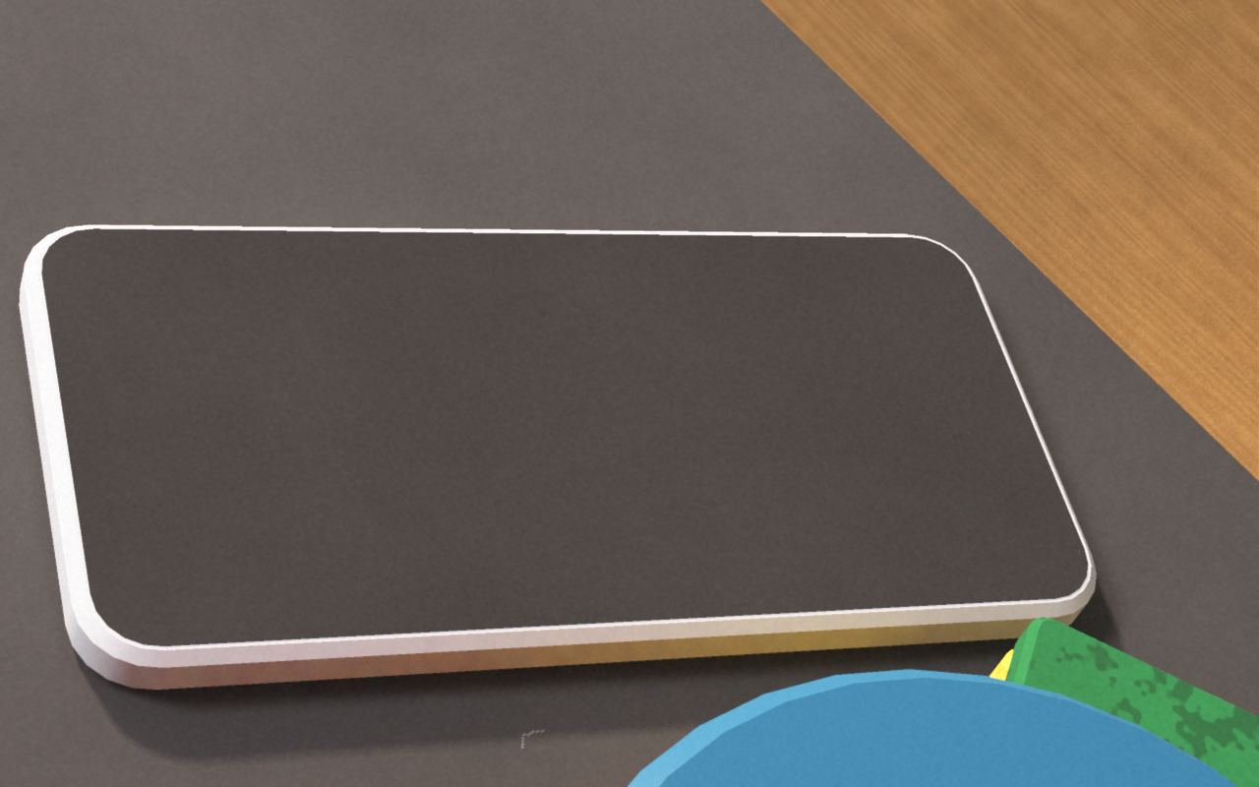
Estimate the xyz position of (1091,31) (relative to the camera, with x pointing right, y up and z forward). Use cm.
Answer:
(31.3, 24.5, 172.5)

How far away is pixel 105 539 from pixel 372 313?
53mm

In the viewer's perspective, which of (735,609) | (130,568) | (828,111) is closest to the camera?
(130,568)

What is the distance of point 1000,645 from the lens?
0.351 meters

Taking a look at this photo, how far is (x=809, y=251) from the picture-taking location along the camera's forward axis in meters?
0.376

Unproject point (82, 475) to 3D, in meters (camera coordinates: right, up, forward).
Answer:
(-0.067, -0.010, 0.312)

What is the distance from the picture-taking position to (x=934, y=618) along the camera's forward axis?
0.341 m

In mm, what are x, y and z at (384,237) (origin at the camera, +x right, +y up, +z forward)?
(-34, 22, 351)

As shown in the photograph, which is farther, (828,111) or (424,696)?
(828,111)

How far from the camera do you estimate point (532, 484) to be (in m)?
0.333

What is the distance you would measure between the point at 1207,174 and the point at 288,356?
140.8 centimetres

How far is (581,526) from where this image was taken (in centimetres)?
33.1

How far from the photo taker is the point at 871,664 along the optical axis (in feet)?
1.123

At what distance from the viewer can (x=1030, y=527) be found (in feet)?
1.165

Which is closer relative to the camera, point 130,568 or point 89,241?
point 130,568

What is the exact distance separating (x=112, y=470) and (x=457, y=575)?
0.045 metres

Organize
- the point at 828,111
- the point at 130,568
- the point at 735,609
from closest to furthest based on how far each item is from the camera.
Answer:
1. the point at 130,568
2. the point at 735,609
3. the point at 828,111

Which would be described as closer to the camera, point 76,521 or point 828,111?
point 76,521

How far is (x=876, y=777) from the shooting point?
0.648 ft

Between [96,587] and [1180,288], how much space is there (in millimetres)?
1354

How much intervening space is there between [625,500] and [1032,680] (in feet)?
0.212

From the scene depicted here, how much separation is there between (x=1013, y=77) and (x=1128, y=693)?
4.606ft

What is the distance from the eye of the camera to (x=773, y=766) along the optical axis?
195 mm
